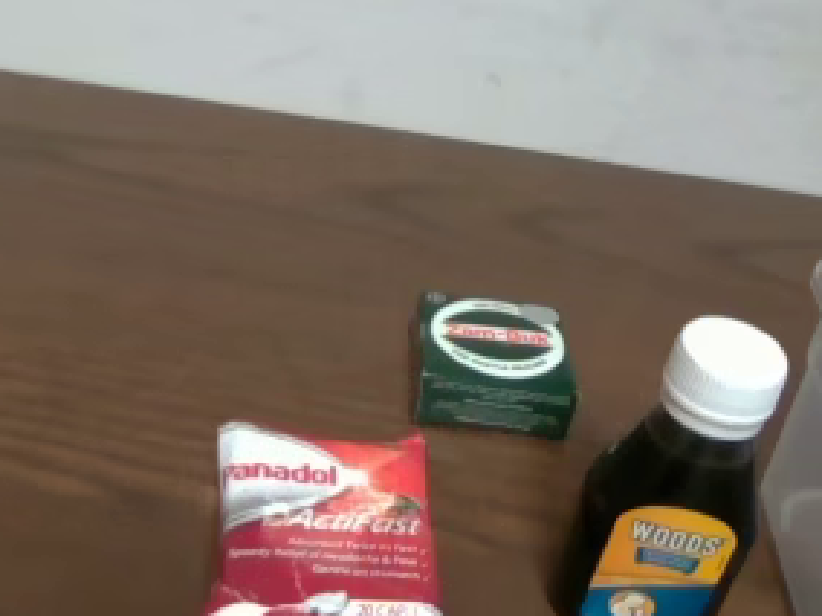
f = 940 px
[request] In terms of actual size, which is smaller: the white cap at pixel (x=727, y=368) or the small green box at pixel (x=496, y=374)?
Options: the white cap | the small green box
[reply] the white cap
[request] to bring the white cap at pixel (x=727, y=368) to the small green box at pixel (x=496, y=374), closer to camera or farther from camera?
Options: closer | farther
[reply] farther
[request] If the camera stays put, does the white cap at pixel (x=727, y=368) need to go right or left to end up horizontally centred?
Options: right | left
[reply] left
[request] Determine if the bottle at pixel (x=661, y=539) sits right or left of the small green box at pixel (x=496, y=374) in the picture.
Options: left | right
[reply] right
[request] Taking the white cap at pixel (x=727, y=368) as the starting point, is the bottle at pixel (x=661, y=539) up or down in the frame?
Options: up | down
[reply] down
